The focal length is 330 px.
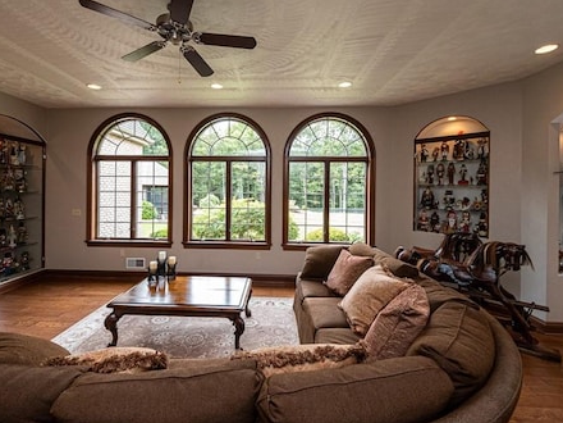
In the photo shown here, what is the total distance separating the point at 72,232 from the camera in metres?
5.28

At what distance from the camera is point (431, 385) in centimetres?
119

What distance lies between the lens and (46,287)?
188 inches

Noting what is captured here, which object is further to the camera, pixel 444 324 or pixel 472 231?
pixel 472 231

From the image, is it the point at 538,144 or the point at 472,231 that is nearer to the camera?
the point at 538,144

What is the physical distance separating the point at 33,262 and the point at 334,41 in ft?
18.4

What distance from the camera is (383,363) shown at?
4.09 ft

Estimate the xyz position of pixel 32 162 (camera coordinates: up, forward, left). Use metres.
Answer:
(0.81, 5.12, 4.10)

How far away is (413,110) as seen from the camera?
16.4ft

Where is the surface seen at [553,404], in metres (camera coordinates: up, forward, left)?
(-1.32, 2.60, -1.87)

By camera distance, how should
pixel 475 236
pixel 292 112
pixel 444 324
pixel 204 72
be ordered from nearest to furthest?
pixel 444 324, pixel 204 72, pixel 475 236, pixel 292 112

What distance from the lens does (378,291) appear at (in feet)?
7.91

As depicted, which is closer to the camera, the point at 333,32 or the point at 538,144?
the point at 333,32

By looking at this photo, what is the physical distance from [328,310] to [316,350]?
4.84 feet

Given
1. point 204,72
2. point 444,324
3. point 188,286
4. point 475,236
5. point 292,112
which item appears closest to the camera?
point 444,324

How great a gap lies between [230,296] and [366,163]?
10.6 feet

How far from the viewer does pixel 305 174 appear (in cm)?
540

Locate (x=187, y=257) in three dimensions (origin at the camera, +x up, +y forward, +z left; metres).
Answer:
(-0.72, 5.36, 1.54)

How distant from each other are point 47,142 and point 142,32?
3757 mm

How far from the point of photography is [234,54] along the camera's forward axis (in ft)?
10.00

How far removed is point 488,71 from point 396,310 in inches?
128

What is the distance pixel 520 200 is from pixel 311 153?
2715 millimetres

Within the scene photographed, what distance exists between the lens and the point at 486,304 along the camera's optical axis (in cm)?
414
